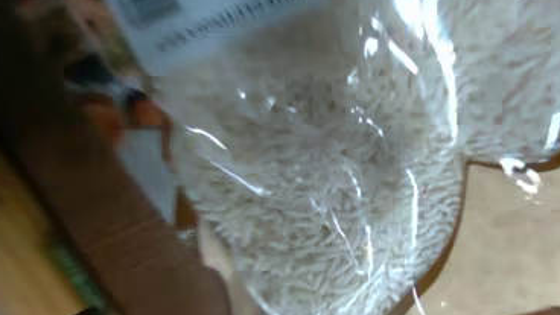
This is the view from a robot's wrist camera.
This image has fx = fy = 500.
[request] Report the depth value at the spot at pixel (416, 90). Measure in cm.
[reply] 12.3 cm from the camera.
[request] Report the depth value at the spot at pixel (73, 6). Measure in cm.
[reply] 13.0 cm from the camera.
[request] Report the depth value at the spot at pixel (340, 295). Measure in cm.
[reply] 14.5 cm from the camera.
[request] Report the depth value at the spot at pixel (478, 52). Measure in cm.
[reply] 11.8 cm from the camera.
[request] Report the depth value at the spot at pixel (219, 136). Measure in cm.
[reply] 13.4 cm from the camera.
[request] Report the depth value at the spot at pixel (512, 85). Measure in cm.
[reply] 12.0 cm from the camera.
